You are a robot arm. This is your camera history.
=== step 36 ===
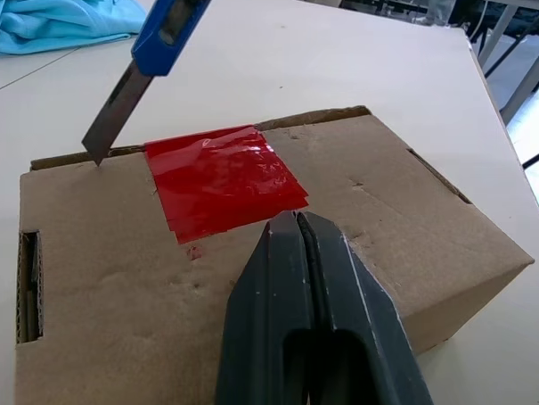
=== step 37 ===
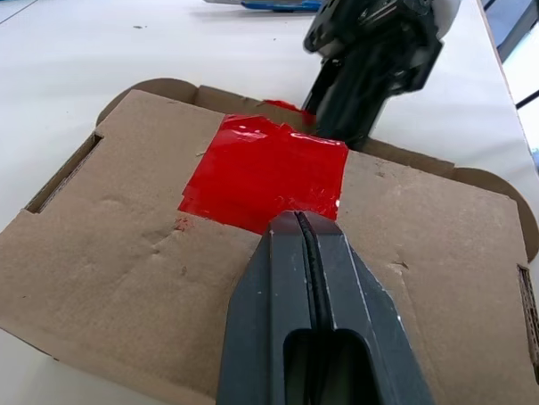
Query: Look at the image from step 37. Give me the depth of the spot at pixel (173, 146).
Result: 12.4 centimeters
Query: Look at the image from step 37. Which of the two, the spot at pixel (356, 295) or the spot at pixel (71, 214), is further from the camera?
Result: the spot at pixel (71, 214)
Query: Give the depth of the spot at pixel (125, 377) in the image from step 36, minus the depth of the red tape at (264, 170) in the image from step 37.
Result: -4.4 centimeters
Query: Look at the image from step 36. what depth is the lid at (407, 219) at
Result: 11.8 centimeters
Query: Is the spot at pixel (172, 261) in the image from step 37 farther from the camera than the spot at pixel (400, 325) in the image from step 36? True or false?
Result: true
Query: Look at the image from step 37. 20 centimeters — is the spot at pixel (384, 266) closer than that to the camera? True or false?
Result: true
